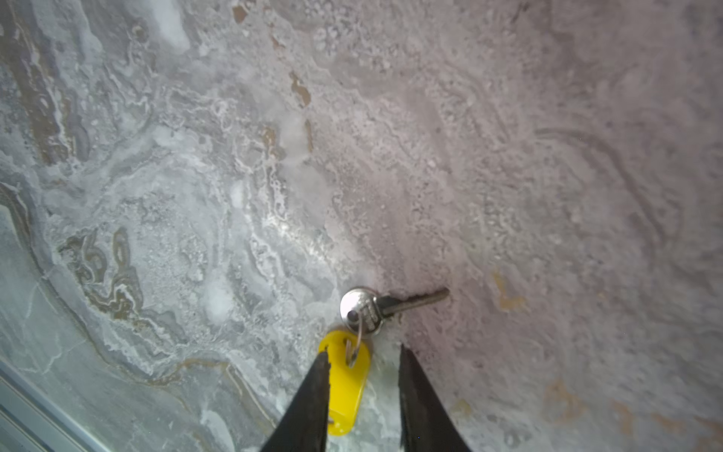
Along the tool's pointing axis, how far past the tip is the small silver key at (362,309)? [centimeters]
1.3 centimeters
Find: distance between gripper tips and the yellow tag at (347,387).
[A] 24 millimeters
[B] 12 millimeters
B
